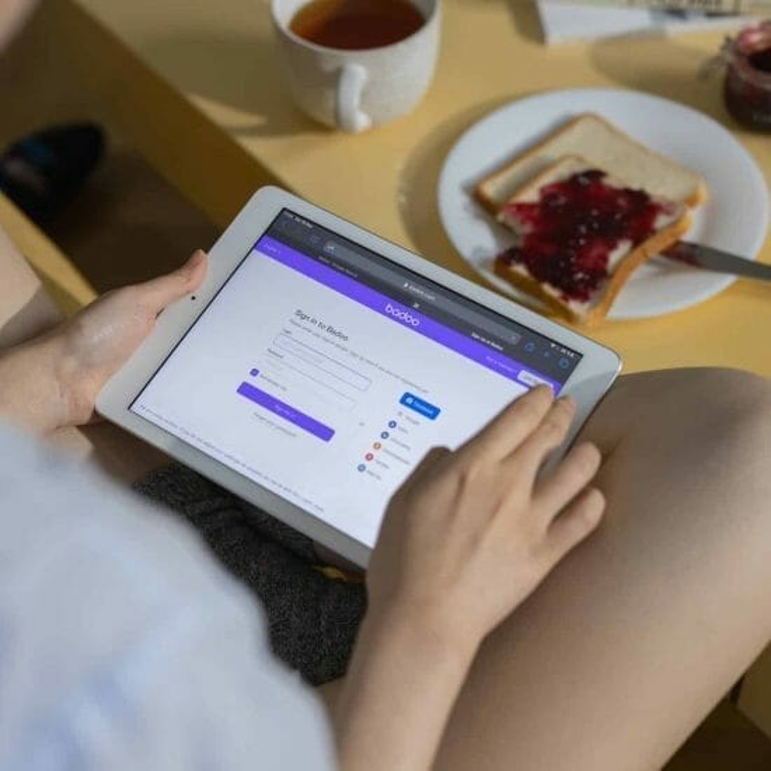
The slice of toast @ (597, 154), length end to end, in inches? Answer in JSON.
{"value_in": 5}
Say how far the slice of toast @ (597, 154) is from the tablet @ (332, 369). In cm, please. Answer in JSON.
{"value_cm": 26}
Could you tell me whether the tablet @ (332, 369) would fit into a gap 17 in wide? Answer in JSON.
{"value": true}
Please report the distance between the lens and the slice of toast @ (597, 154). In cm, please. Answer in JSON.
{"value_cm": 111}
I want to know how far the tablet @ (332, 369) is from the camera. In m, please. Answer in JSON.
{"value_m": 0.96}
